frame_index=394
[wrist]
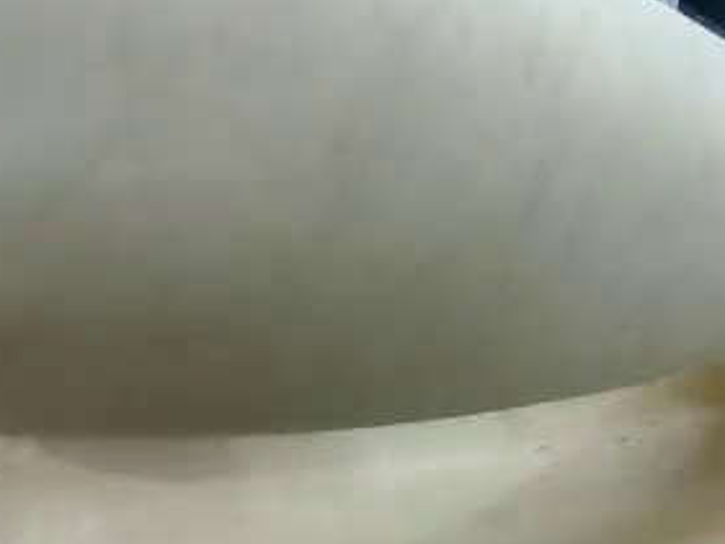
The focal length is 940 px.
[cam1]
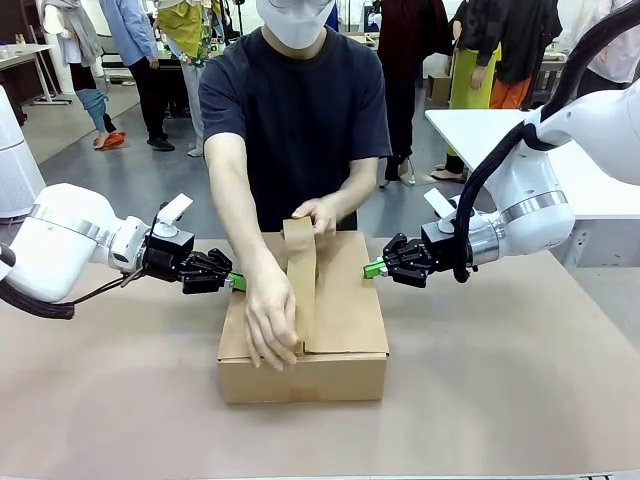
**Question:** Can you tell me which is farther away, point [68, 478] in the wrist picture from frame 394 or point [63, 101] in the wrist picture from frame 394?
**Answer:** Point [68, 478] in the wrist picture from frame 394.

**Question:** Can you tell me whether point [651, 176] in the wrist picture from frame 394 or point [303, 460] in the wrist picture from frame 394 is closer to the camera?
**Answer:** Point [651, 176] in the wrist picture from frame 394.

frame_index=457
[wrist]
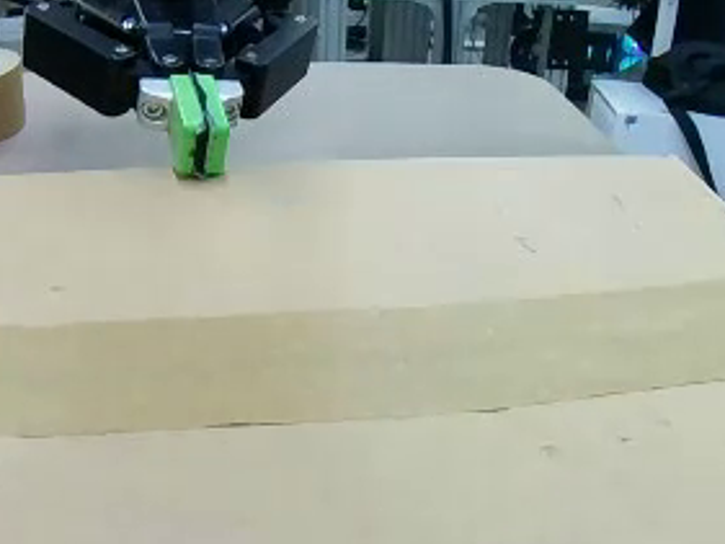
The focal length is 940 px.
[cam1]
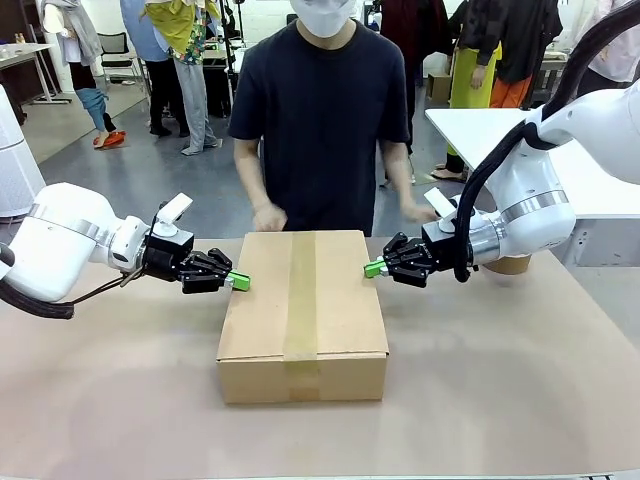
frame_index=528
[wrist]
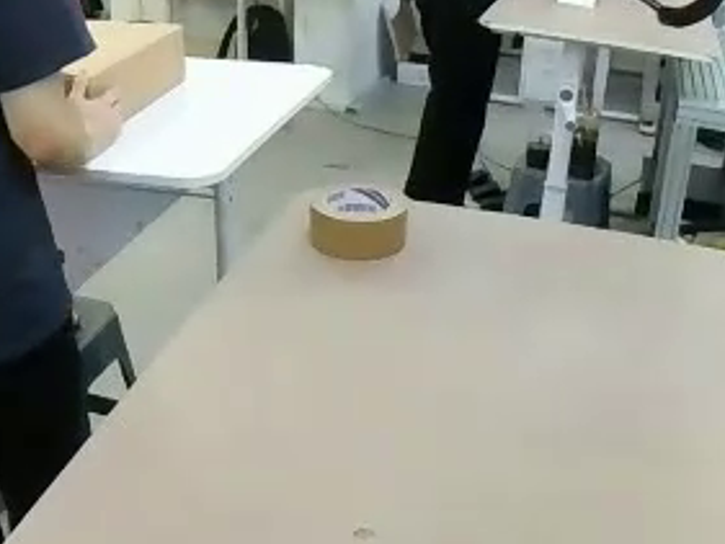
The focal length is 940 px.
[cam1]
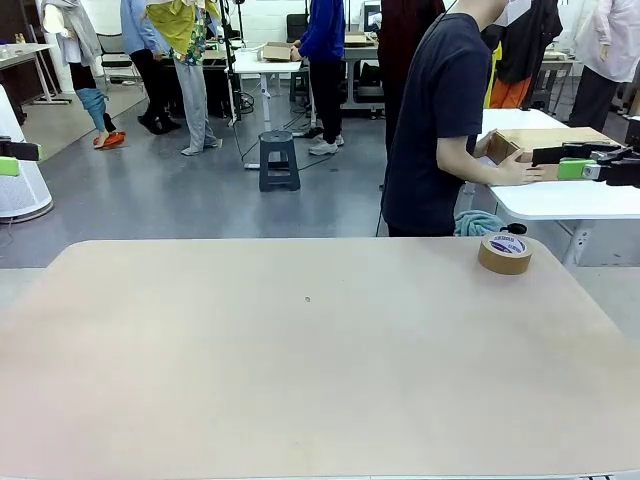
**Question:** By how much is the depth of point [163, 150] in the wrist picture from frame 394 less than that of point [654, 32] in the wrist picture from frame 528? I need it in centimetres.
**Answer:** 217.0 centimetres.

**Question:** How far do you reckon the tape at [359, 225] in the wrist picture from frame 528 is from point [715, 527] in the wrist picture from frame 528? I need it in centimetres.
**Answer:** Approx. 49.5 centimetres.

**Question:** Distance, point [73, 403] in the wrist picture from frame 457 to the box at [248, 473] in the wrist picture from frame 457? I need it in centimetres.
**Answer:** Approx. 4.9 centimetres.

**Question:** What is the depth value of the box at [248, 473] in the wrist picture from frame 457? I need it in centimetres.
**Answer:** Approx. 20.0 centimetres.

